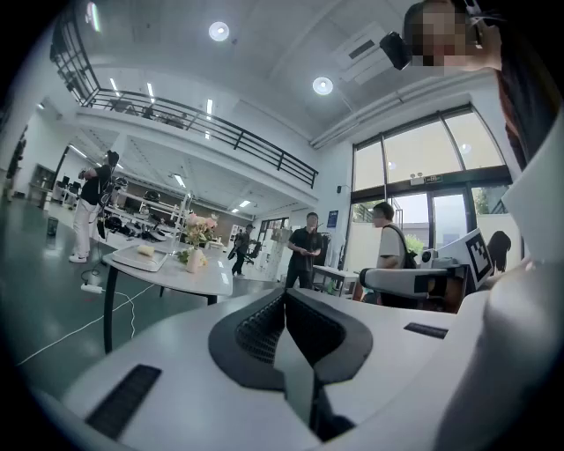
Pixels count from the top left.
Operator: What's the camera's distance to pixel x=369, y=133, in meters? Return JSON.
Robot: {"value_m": 2.88}
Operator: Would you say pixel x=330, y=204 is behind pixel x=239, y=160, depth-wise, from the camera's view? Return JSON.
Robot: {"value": true}
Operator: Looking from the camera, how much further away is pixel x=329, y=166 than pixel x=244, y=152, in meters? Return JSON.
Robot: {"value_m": 0.75}
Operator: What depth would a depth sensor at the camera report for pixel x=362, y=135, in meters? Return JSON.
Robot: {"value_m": 3.02}
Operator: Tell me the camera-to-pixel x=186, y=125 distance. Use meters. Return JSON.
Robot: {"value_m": 2.23}
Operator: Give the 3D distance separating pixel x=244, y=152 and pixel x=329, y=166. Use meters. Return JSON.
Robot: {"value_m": 2.45}
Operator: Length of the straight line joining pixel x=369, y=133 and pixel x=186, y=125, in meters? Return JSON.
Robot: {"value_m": 4.67}
